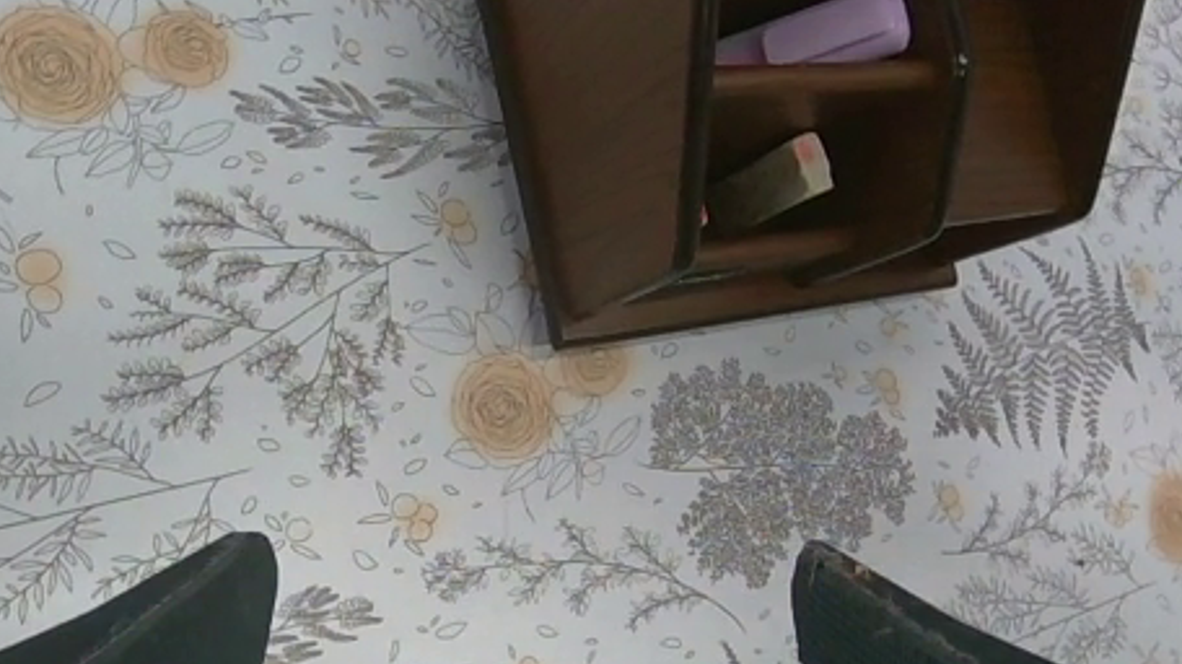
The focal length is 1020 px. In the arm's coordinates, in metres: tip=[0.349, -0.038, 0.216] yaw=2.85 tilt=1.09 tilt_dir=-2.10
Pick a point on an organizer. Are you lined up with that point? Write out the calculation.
Organizer: pixel (633, 66)
Going straight down, the gripper lands at: (275, 583)
Offset right in the image ≈ 0.078 m
Offset up in the image ≈ 0.149 m
Image right, in the arm's axes = (cos(yaw), sin(yaw)) = (cos(2.85), sin(2.85)) = (-0.958, 0.287)
Image up, in the arm's axes = (-sin(yaw), cos(yaw)) = (-0.287, -0.958)
Move = offset right * image right + offset up * image up = 0.078 * (-0.958, 0.287) + 0.149 * (-0.287, -0.958) = (-0.117, -0.120) m
Goal = tip + move = (0.349, -0.038) + (-0.117, -0.120) = (0.232, -0.158) m
Distance to move = sqrt((-0.117)^2 + (-0.120)^2) = 0.168 m
Lined up (within 0.02 m)? 0.168 >= 0.02, so no
